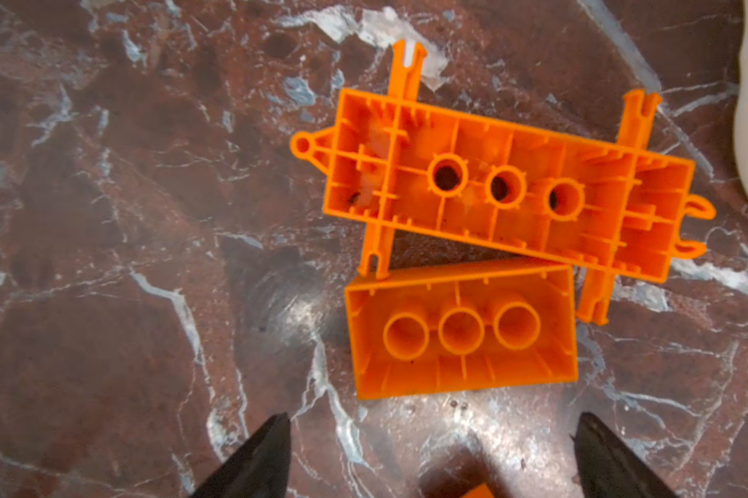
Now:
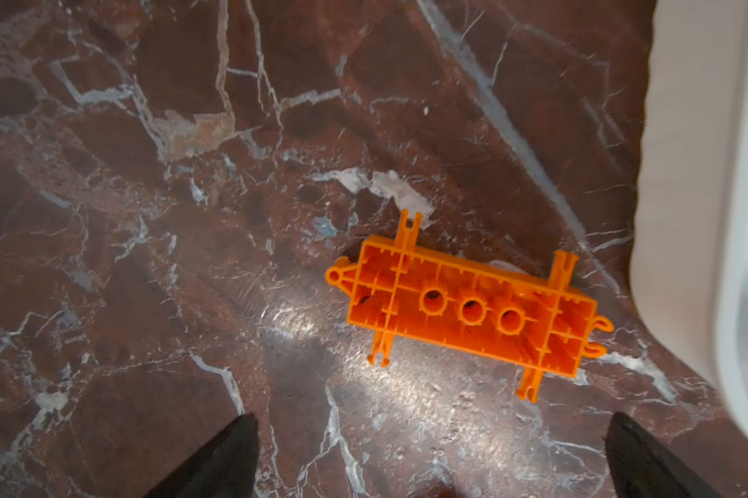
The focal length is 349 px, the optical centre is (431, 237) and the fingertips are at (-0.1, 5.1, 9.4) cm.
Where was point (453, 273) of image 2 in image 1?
[474, 130]
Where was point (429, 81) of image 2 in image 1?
out of view
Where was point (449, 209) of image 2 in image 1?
[468, 60]
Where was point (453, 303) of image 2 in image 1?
[476, 177]
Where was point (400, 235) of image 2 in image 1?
[394, 77]
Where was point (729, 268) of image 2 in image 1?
out of view
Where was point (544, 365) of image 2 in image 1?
[617, 266]
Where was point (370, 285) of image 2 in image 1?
[354, 155]
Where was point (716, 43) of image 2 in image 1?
out of view
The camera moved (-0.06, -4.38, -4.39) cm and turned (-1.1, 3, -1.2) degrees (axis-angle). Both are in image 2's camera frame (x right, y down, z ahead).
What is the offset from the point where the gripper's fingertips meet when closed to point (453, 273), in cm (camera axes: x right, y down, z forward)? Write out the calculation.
Match in image 1: (474, 130)
Lens distortion: small
With the camera's turn undone = (474, 130) rotated by (1.1, -3, 1.2) degrees = (458, 124)
Shift in y = 124 - 273 = -149 px
Pixels from centre = 124 - 237 = -113 px
Depth = (focal length · move down - pixels from centre · move ahead) / shift = (349 · (-4.38) - (-113) · (-4.39)) / (-149) = (-1528.62 - 496.07) / (-149) = -2024.69 / (-149) = 13.6 cm
Right of the camera = (x - centre x) · depth / focal length = (453 - 431) · 13.6 / 349 = 0.9 cm
Down from the camera = (y - centre y) · depth / focal length = (273 - 237) · 13.6 / 349 = 1.4 cm
Offset = (right, down, depth) - fingertips = (0.9, 1.4, 13.6) - (-0.1, 5.1, 9.4) = (1.0, -3.7, 4.2) cm
Is that point where the fingertips would close? no
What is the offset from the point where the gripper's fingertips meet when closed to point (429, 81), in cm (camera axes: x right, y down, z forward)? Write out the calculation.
Match in image 1: out of view, so can't triangulate
Depth by eye ≈ 14.9 cm
Right of the camera ≈ -0.1 cm
Down from the camera ≈ -6.2 cm
Offset = (right, down, depth) - fingertips = (-0.1, -6.2, 14.9) - (-0.1, 5.1, 9.4) = (0.0, -11.3, 5.5) cm
Is that point where the fingertips would close? no
